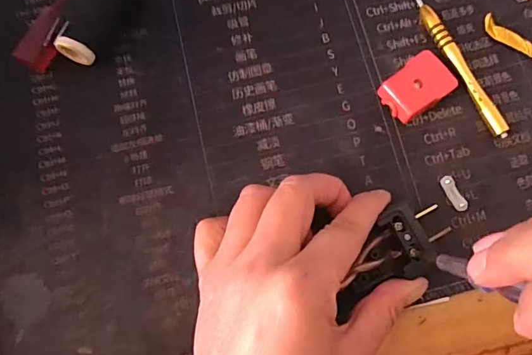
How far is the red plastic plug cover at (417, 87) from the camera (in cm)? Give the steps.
Edge pixels: (389, 110), (446, 66)
Real size ≈ 4.3 cm
Apparent size = √((446 − 389)² + (110 − 66)²) = 72 px
Focal length ≈ 450 px
Depth = focal length × real size / apparent size = 450 × 4.3 / 72 = 26.9 cm
